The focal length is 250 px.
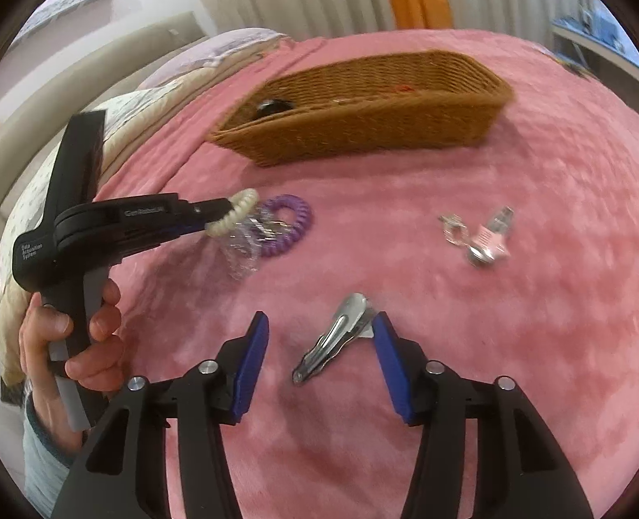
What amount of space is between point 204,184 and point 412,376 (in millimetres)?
295

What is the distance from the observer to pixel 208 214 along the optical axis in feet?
0.58

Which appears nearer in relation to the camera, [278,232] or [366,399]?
[366,399]

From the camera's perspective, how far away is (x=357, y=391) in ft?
0.35

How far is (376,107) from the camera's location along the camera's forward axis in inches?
6.01

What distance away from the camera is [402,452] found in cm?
8.3

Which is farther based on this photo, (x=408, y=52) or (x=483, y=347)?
(x=408, y=52)

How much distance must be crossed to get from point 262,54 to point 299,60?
12.43 inches

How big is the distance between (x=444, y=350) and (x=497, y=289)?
0.04 metres

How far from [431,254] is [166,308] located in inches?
7.80

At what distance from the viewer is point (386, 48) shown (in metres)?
0.52

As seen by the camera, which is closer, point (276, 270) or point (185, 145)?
point (276, 270)

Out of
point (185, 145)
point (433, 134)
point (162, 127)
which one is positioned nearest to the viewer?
point (433, 134)

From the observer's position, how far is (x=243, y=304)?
158 millimetres

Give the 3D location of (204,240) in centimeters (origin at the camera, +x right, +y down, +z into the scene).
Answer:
(-10.3, -1.7, 21.1)

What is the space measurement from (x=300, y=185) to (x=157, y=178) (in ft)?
0.89

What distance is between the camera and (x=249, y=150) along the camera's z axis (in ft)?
0.73

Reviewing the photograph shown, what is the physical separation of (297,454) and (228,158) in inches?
12.66

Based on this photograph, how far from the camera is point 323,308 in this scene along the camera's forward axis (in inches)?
5.45

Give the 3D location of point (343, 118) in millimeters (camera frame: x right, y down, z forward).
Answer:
(18, -106, 170)

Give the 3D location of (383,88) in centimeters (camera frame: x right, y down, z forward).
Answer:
(8.2, -22.2, 26.8)

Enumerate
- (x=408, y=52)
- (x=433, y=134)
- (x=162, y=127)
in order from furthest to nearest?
(x=162, y=127) → (x=408, y=52) → (x=433, y=134)

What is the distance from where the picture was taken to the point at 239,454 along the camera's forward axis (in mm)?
99
